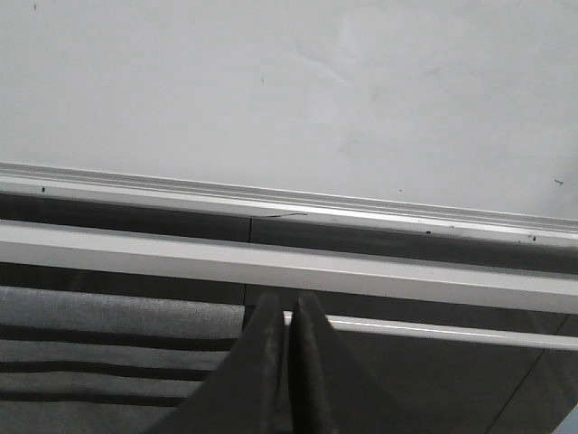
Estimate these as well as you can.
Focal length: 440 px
Operator: Does the end effector have to travel left to line up with the whiteboard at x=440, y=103? (yes/no)
Robot: No
Operator: Compute the depth of the whiteboard in camera coordinates. Measure in m. Tell me briefly.
Robot: About 0.223 m.
Operator: Using the camera on my hand, how far up or down is the whiteboard from where I point in m? Tell me briefly.
Robot: Just 0.038 m up.
